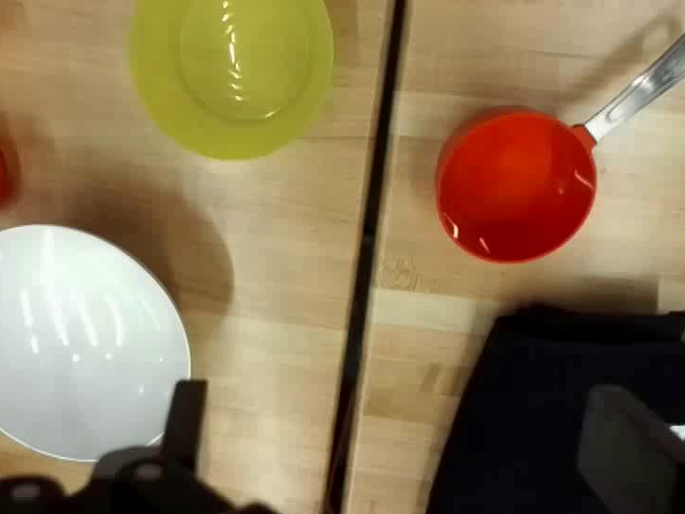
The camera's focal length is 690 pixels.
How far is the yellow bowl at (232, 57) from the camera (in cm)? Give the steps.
True size ~ 11.8 cm
Edge pixels: (134, 79), (330, 79)
Size in pixels = 330 - 134 = 196 px
Depth = focal length * true size / size in pixels = 690 * 11.8 / 196 = 41.5 cm
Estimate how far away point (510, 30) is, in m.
0.41
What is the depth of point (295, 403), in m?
0.53
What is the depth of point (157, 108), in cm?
42.0
